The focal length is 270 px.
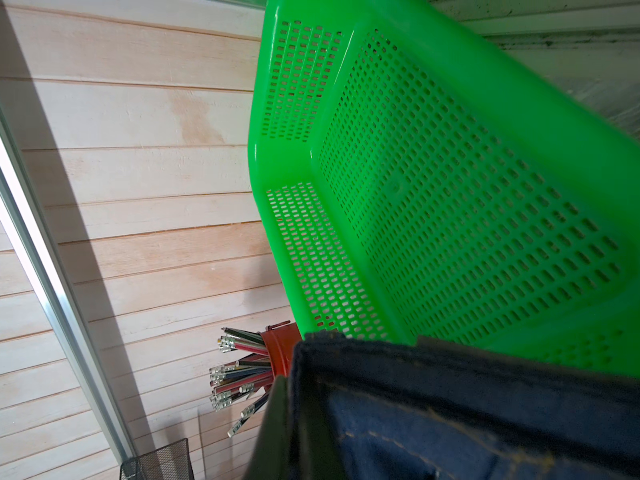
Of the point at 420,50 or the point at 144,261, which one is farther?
the point at 144,261

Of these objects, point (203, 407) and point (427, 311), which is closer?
point (427, 311)

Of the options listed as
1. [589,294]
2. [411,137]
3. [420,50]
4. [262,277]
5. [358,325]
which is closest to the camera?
[420,50]

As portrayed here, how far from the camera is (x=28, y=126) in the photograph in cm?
25.8

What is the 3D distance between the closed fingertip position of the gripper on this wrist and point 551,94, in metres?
0.13

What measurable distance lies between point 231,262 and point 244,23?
1.071 ft

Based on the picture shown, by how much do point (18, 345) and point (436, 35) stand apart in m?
0.60

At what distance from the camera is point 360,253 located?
0.34 metres

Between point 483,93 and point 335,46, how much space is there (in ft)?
0.80

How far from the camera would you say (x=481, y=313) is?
0.747ft

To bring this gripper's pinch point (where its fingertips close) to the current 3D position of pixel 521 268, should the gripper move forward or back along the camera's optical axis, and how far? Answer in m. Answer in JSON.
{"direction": "forward", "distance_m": 0.102}

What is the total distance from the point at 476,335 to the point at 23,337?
1.929 feet

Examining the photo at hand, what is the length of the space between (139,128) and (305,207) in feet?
0.75

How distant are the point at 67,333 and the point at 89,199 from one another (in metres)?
0.18

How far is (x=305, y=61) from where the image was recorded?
0.993ft

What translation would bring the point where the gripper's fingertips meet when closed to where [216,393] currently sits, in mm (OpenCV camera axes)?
(-131, 142, 254)

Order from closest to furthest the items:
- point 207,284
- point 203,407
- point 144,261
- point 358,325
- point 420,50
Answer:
point 420,50, point 358,325, point 144,261, point 207,284, point 203,407

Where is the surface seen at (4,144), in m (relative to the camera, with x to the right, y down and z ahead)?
(-0.315, -0.089, 0.232)

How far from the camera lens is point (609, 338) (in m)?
0.17

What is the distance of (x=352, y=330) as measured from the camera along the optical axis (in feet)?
0.98

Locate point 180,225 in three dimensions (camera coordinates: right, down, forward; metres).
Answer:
(-0.217, -0.020, 0.392)

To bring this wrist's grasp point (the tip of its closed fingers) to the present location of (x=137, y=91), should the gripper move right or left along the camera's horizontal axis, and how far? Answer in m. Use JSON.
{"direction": "left", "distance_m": 0.204}

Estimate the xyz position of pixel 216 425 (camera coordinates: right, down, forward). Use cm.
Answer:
(-27.2, 44.9, 67.7)

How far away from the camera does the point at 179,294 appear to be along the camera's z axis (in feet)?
1.47

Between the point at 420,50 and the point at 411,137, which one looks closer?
the point at 420,50

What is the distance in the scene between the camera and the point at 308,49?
0.29m

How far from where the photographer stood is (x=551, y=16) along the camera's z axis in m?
0.18
